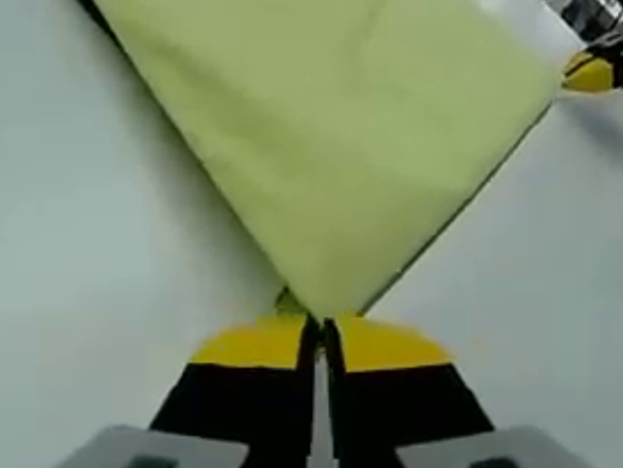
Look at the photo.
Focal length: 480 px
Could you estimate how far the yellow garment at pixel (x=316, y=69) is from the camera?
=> It's about 20.3 centimeters away.
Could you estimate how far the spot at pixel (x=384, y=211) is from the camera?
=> It's about 18.1 centimeters away.
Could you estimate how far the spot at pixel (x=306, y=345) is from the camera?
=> It's about 11.0 centimeters away.
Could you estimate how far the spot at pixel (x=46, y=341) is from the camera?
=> It's about 10.3 centimeters away.
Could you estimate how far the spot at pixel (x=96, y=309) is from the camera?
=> It's about 11.4 centimeters away.
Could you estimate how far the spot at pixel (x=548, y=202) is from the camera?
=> It's about 27.0 centimeters away.
